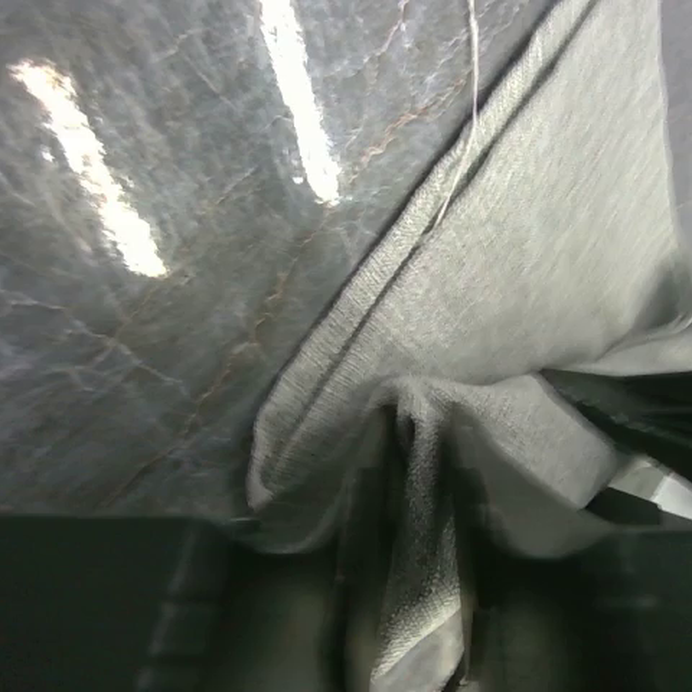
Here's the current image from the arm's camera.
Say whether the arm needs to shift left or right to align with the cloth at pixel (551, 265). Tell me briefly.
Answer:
From the hand's current position, the cloth at pixel (551, 265) is to the right.
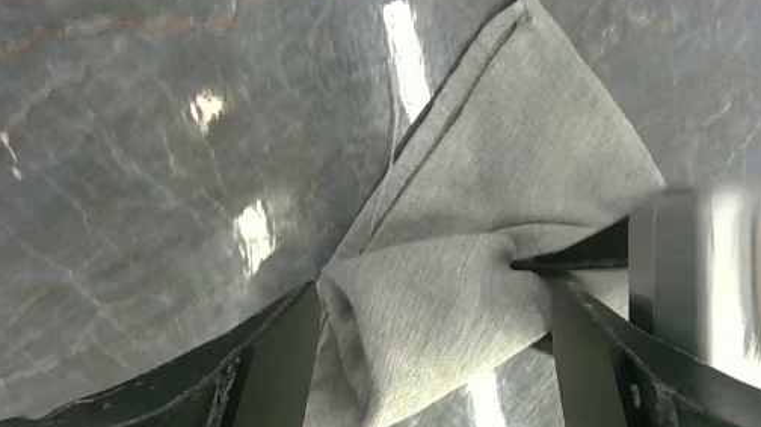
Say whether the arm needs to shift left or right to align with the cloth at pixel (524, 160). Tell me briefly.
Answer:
From the hand's current position, the cloth at pixel (524, 160) is to the right.
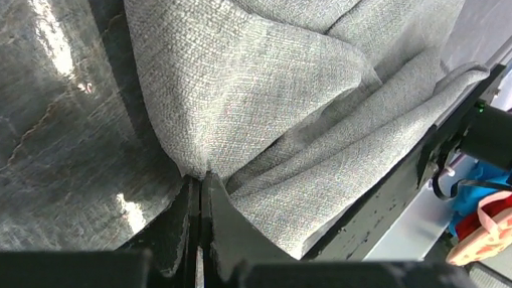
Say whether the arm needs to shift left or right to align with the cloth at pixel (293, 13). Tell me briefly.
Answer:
From the hand's current position, the cloth at pixel (293, 13) is to the right.
